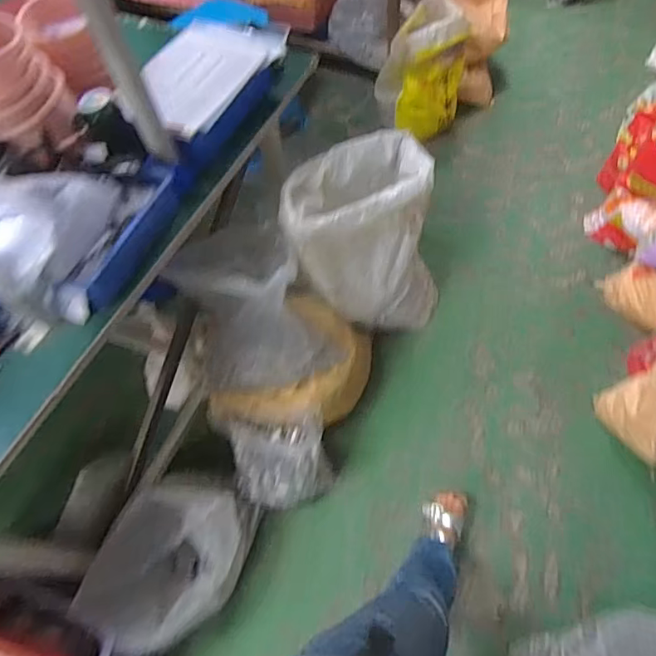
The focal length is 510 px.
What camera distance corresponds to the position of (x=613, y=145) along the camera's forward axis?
1798mm

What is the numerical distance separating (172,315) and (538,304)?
1.09 meters

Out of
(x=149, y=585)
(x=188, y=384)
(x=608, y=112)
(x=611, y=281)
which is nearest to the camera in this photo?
(x=149, y=585)

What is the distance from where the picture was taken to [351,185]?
48.13 inches

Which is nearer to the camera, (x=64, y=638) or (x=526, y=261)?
(x=64, y=638)

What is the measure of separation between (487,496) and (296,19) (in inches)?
69.12

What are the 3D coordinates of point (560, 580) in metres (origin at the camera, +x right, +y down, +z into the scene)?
(0.544, 0.572, 1.232)

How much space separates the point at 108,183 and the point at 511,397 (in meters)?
1.13

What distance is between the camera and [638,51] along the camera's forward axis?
6.450 feet

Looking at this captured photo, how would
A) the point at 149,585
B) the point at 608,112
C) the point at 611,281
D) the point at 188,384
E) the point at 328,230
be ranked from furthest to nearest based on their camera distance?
1. the point at 608,112
2. the point at 611,281
3. the point at 188,384
4. the point at 149,585
5. the point at 328,230

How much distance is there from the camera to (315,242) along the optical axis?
107.5cm

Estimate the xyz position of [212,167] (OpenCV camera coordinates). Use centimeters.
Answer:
(-22.7, -32.2, 99.0)

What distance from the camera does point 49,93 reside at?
83.6 cm

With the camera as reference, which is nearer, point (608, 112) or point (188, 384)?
point (188, 384)

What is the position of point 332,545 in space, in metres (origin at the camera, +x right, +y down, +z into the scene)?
(0.020, 0.505, 1.308)

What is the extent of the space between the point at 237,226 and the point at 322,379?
2.044ft

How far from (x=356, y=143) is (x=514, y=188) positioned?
89.1 cm

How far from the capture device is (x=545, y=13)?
7.444 feet

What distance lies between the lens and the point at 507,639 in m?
1.18

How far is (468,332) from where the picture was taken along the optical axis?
1506mm

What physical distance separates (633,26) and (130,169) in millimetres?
2521

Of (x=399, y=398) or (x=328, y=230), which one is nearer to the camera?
(x=328, y=230)

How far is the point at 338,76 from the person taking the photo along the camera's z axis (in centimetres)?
197.2
